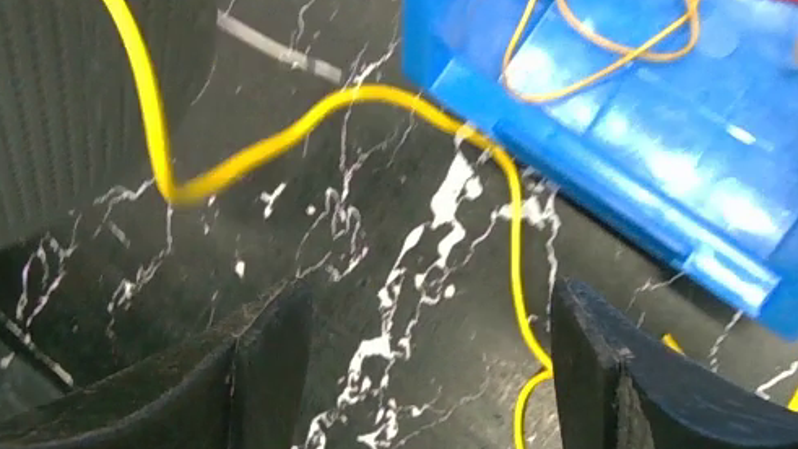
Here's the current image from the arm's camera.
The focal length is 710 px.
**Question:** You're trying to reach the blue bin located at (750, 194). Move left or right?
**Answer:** right

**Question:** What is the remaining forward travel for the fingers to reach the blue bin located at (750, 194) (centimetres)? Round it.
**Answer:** 9

